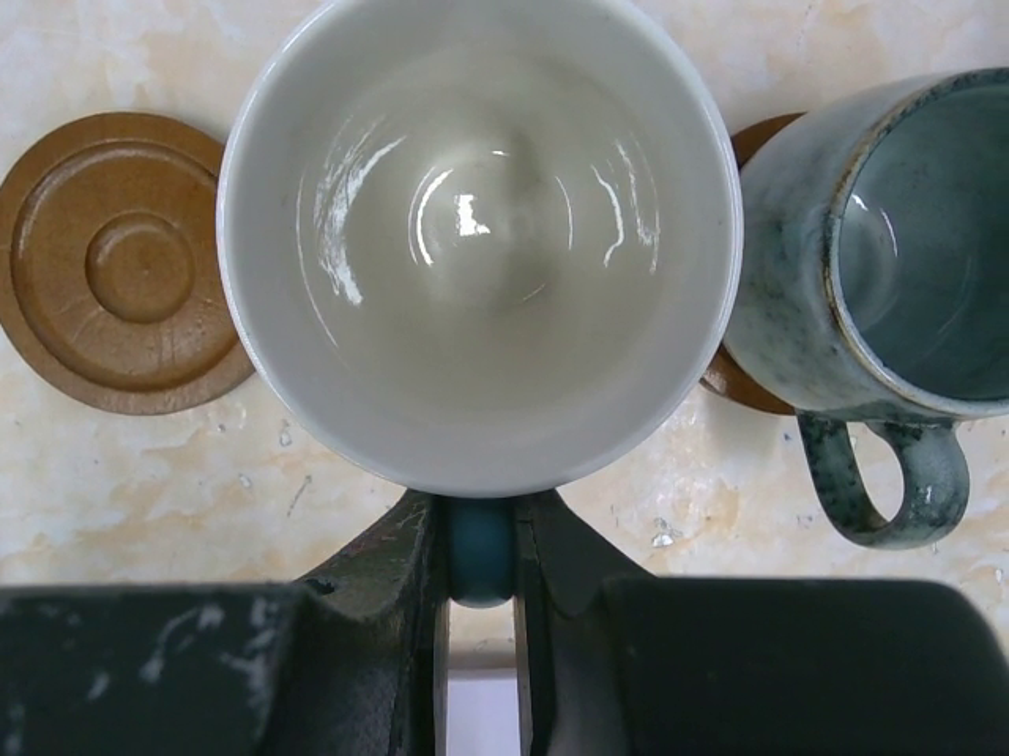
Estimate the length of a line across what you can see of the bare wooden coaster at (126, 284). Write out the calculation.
Real span ≈ 10.8 cm
Opposite edges: (94, 114), (136, 412)
Span in pixels = sqrt((136 - 94)^2 + (412 - 114)^2) = 301 px
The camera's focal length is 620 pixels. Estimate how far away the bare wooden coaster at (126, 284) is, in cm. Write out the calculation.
Distance = focal length * real span / span in pixels = 620 * 10.8 / 301 = 22.2 cm
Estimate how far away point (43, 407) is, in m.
0.239
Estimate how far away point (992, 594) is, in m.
0.249
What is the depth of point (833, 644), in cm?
3.2
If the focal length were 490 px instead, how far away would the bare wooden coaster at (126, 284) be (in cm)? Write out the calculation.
Distance = focal length * real span / span in pixels = 490 * 10.8 / 301 = 17.6 cm
